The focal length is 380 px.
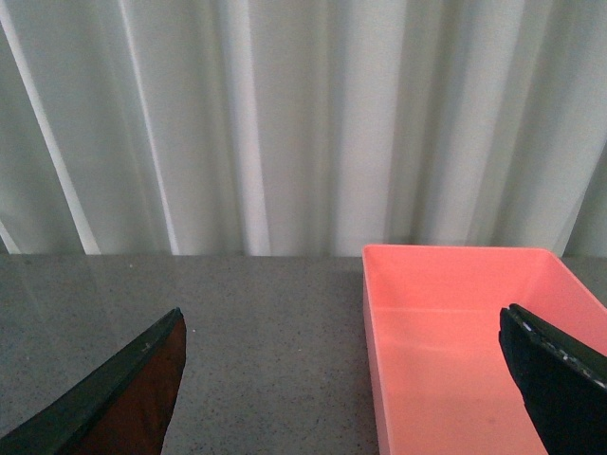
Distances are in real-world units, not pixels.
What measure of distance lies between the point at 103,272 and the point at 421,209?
56.2 centimetres

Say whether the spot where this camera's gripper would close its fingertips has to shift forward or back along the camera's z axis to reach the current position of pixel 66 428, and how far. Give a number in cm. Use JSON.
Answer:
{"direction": "back", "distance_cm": 3.9}

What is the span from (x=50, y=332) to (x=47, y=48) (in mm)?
395

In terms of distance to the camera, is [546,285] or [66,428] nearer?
[66,428]

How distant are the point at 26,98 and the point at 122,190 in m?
0.192

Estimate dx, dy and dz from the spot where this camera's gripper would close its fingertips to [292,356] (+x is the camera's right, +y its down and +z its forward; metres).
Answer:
(-0.022, 0.133, 0.370)

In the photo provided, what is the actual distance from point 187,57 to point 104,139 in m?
0.202

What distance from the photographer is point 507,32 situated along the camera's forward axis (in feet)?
1.531

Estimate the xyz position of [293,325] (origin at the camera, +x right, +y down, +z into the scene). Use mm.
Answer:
(-14, 129, 520)

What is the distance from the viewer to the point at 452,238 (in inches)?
25.41

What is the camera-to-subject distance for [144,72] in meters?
0.513

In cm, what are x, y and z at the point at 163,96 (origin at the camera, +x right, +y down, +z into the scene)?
(-20.2, -19.6, 54.2)

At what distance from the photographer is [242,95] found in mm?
544

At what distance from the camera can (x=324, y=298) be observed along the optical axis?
0.573m

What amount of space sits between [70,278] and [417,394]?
572 millimetres

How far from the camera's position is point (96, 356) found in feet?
1.564

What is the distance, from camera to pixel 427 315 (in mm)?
535

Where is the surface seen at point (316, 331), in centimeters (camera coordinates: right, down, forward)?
(1.7, 13.4, 51.0)

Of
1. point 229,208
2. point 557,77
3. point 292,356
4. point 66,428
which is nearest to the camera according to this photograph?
point 66,428

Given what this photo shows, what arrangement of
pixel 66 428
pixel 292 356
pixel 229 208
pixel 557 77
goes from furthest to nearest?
pixel 229 208, pixel 557 77, pixel 292 356, pixel 66 428

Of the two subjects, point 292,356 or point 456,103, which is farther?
point 456,103

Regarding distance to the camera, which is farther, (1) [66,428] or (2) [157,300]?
(2) [157,300]

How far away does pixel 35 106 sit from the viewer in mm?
542

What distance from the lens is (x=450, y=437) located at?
0.373 m

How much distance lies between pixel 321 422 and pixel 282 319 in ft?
0.544

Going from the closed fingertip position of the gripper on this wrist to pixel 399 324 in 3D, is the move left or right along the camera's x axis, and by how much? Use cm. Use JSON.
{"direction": "right", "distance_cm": 12.4}

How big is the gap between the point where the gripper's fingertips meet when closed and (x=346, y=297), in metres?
0.483
